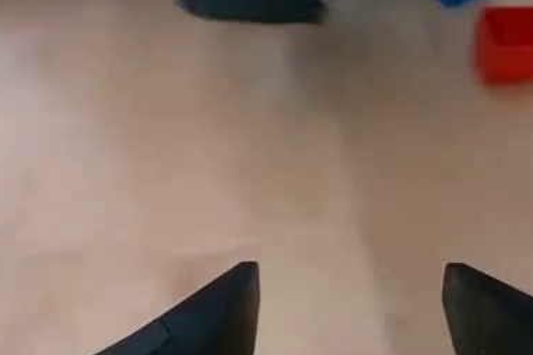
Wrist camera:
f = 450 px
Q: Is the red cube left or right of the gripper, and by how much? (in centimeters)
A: 9 cm right
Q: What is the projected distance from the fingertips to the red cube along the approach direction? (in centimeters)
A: 13 cm
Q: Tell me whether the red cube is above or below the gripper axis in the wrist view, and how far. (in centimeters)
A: 6 cm up
